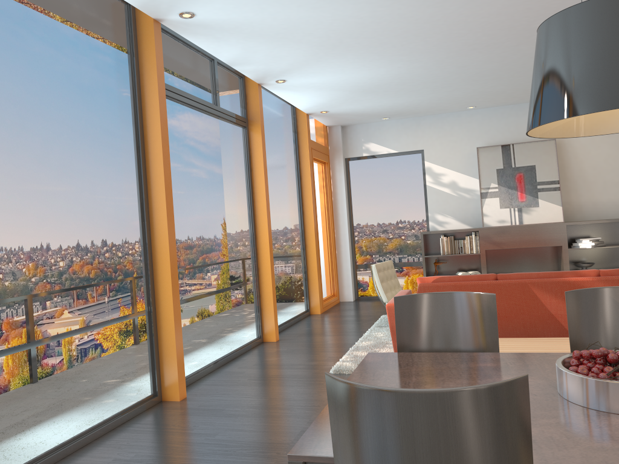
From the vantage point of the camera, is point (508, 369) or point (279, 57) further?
point (279, 57)

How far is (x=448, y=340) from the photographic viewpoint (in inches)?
104

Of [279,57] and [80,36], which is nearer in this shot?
[80,36]

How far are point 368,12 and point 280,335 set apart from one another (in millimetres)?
4045

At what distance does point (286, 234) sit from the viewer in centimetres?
771

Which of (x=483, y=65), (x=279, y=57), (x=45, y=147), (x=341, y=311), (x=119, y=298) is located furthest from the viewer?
(x=341, y=311)

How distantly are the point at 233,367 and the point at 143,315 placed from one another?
1.39 metres

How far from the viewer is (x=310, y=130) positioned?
29.2ft

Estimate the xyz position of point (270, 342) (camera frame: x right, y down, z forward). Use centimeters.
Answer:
(-47, 139, 646)

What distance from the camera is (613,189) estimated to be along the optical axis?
8419 mm

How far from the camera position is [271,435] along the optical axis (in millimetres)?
3507

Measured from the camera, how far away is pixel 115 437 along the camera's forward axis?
12.0 ft

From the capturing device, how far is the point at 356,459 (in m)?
1.25

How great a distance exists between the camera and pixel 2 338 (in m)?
3.04

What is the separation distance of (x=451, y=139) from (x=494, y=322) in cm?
709

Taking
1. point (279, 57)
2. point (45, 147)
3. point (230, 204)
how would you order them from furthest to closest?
point (230, 204)
point (279, 57)
point (45, 147)

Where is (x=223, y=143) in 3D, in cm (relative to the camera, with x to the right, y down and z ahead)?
(-95, -93, 593)

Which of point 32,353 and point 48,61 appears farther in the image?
point 48,61

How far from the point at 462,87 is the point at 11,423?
6561 millimetres

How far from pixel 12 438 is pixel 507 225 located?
742 centimetres

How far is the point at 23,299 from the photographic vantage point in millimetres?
3193

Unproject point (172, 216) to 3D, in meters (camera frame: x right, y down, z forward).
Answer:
(-1.14, -0.09, 4.47)

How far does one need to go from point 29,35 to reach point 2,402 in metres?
2.23
